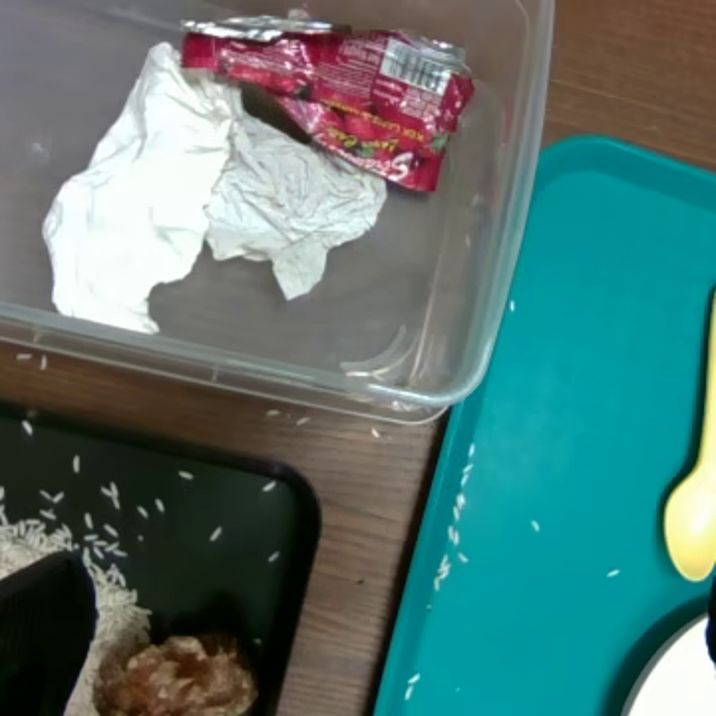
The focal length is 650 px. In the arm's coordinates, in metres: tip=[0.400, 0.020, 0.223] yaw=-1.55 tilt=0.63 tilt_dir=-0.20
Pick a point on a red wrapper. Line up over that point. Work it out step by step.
Red wrapper: at (372, 88)
Where the gripper would land: (327, 499)
Gap right in the image ≈ 0.015 m
Gap up in the image ≈ 0.199 m
Image right, in the arm's axes = (cos(yaw), sin(yaw)) = (cos(-1.55), sin(-1.55)) = (0.021, -1.000)
Image up, in the arm's axes = (-sin(yaw), cos(yaw)) = (1.000, 0.021)
Move = gap right * image right + gap up * image up = 0.015 * (0.021, -1.000) + 0.199 * (1.000, 0.021) = (0.199, -0.011) m
Target = tip + move = (0.400, 0.020) + (0.199, -0.011) = (0.599, 0.009) m
Distance to move = sqrt(0.199^2 + (-0.011)^2) = 0.199 m
Already lined up (within 0.02 m)? 0.199 >= 0.02, so no
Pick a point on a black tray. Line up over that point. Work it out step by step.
Black tray: at (209, 585)
Where the gripper would land: (327, 499)
Gap right in the image ≈ -0.055 m
Gap up in the image ≈ -0.040 m
Image right, in the arm's axes = (cos(yaw), sin(yaw)) = (cos(-1.55), sin(-1.55)) = (0.021, -1.000)
Image up, in the arm's axes = (-sin(yaw), cos(yaw)) = (1.000, 0.021)
Move = gap right * image right + gap up * image up = -0.055 * (0.021, -1.000) + (-0.040) * (1.000, 0.021) = (-0.041, 0.054) m
Target = tip + move = (0.400, 0.020) + (-0.041, 0.054) = (0.359, 0.074) m
Distance to move = sqrt((-0.041)^2 + 0.054^2) = 0.068 m
Already lined up (within 0.02 m)? 0.068 >= 0.02, so no
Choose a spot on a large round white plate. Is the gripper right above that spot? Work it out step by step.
Large round white plate: at (673, 679)
Where the gripper would land: (327, 499)
Gap right in the image ≈ 0.170 m
Gap up in the image ≈ -0.087 m
Image right, in the arm's axes = (cos(yaw), sin(yaw)) = (cos(-1.55), sin(-1.55)) = (0.021, -1.000)
Image up, in the arm's axes = (-sin(yaw), cos(yaw)) = (1.000, 0.021)
Move = gap right * image right + gap up * image up = 0.170 * (0.021, -1.000) + (-0.087) * (1.000, 0.021) = (-0.083, -0.172) m
Target = tip + move = (0.400, 0.020) + (-0.083, -0.172) = (0.317, -0.152) m
Distance to move = sqrt((-0.083)^2 + (-0.172)^2) = 0.191 m
Lined up (within 0.02 m)? 0.191 >= 0.02, so no
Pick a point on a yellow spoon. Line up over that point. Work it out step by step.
Yellow spoon: at (695, 516)
Where the gripper would land: (327, 499)
Gap right in the image ≈ 0.186 m
Gap up in the image ≈ -0.008 m
Image right, in the arm's axes = (cos(yaw), sin(yaw)) = (cos(-1.55), sin(-1.55)) = (0.021, -1.000)
Image up, in the arm's axes = (-sin(yaw), cos(yaw)) = (1.000, 0.021)
Move = gap right * image right + gap up * image up = 0.186 * (0.021, -1.000) + (-0.008) * (1.000, 0.021) = (-0.004, -0.186) m
Target = tip + move = (0.400, 0.020) + (-0.004, -0.186) = (0.396, -0.166) m
Distance to move = sqrt((-0.004)^2 + (-0.186)^2) = 0.186 m
Already lined up (within 0.02 m)? 0.186 >= 0.02, so no
